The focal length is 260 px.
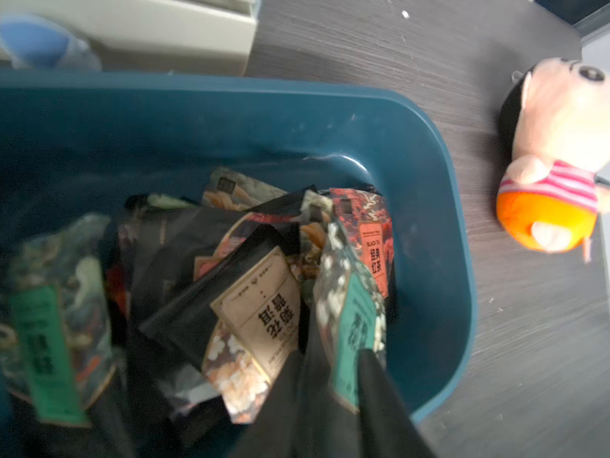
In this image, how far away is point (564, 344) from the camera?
0.308 metres

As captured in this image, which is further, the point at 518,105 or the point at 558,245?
the point at 518,105

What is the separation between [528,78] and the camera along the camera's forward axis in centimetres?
23.2

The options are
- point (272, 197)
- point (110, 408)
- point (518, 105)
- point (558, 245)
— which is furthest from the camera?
point (518, 105)

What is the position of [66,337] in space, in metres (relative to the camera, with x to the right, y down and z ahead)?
(-0.079, 0.034, 0.093)

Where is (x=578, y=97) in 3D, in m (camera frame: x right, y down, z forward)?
(0.246, -0.111, 0.207)

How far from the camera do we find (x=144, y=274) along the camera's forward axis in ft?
0.327

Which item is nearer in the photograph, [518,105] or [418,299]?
[418,299]

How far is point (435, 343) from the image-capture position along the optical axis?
0.163 metres

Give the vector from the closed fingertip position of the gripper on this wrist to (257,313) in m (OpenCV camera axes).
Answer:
(-0.026, -0.016, 0.011)

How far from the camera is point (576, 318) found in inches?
12.80

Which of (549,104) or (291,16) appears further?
(549,104)

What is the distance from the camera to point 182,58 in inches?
5.62

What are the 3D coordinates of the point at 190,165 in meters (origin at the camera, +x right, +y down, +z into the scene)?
(-0.065, -0.034, 0.153)

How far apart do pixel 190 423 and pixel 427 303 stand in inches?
6.07

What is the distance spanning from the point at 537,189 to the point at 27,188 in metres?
0.358

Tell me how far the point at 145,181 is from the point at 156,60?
6.1 cm

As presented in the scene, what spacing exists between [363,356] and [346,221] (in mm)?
70

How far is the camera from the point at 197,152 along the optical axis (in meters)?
0.147

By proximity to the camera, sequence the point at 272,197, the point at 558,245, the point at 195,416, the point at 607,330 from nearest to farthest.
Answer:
the point at 195,416 < the point at 272,197 < the point at 558,245 < the point at 607,330

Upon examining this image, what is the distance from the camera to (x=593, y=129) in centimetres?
20.6

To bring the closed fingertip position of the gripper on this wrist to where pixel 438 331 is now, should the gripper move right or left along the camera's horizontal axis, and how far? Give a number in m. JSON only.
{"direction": "right", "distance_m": 0.082}

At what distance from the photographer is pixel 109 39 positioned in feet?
0.413

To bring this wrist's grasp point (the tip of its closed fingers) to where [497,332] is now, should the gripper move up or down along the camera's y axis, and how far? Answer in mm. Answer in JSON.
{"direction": "down", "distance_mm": 54}

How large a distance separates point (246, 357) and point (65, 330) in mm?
60

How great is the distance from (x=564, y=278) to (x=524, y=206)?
0.616ft

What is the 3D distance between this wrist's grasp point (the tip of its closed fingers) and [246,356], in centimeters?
3.2
